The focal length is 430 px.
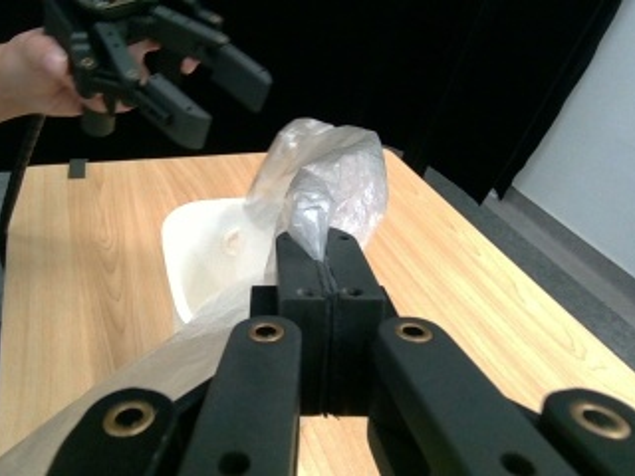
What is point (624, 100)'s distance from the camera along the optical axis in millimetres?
1592

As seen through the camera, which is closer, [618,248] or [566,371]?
[566,371]

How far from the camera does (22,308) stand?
37.3 centimetres

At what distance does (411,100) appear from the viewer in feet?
5.367

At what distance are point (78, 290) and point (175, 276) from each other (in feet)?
0.739

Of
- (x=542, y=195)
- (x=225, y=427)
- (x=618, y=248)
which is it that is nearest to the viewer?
(x=225, y=427)

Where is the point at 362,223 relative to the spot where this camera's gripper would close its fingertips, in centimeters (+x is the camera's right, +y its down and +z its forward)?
(1.6, -1.1, 2.5)

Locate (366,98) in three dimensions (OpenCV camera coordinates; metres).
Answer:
(0.168, -0.495, 1.548)

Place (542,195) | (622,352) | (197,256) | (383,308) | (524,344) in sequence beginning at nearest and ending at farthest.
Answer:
(383,308) → (197,256) → (524,344) → (622,352) → (542,195)

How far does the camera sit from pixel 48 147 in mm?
1155

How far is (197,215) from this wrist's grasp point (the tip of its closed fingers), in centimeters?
19.3

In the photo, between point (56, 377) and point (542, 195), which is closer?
point (56, 377)

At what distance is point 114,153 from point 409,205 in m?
0.962

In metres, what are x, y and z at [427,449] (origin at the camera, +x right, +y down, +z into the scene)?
(0.013, 0.026, 0.055)

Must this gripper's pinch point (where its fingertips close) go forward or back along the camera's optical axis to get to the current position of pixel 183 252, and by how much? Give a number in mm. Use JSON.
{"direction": "forward", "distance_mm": 152}

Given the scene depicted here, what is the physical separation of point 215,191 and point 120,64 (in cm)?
35.2

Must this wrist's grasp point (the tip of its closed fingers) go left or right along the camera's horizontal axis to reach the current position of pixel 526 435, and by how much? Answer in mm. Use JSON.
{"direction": "right", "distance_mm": 26}

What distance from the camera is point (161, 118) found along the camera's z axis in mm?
238

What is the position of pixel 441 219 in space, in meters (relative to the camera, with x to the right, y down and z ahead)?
(0.180, -0.028, 0.655)

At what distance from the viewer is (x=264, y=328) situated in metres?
0.072

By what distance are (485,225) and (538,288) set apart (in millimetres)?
1418

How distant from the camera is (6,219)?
44.2 centimetres

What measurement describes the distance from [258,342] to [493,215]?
2.078 m

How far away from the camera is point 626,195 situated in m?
1.640

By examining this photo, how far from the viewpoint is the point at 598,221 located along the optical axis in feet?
5.684

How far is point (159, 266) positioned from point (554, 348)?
1.447 ft

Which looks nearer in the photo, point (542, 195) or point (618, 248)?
point (618, 248)
